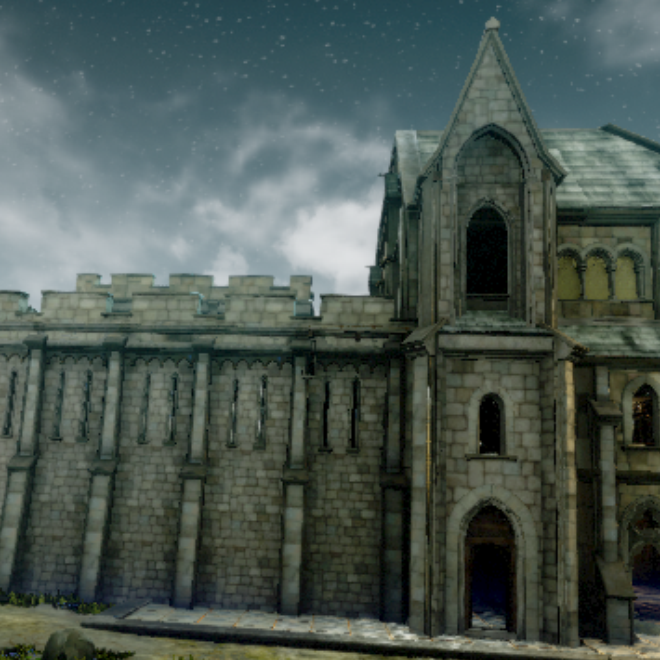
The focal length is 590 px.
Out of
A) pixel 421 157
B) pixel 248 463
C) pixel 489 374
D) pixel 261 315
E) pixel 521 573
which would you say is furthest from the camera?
pixel 421 157

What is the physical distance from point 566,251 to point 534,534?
10150 millimetres

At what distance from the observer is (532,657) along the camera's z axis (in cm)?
1423

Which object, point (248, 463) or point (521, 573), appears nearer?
point (521, 573)

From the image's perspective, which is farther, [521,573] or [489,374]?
[489,374]

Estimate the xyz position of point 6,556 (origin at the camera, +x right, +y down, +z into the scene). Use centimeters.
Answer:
(-1089, 759, 1808)

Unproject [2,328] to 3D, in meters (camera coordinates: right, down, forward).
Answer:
(-12.12, -0.04, 21.00)

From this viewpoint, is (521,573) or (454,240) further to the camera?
(454,240)

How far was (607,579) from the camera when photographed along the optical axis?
17179 millimetres

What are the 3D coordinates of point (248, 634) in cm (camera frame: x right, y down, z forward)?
(-212, 788, 1428)

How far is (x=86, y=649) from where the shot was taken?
10.1 m

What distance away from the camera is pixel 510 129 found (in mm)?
20830

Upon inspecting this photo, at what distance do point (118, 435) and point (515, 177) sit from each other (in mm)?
15884

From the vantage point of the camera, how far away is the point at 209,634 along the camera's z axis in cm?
1425

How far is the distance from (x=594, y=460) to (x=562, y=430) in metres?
1.84

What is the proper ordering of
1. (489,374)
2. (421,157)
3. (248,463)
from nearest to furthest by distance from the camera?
(489,374) < (248,463) < (421,157)

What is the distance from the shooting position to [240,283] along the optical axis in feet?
113

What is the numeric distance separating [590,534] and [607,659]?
14.0 ft

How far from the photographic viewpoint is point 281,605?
17.7 m

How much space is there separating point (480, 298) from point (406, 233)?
159 inches

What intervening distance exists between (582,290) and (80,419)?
59.4ft

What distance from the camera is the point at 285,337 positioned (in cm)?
2099

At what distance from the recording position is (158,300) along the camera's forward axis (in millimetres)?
21382
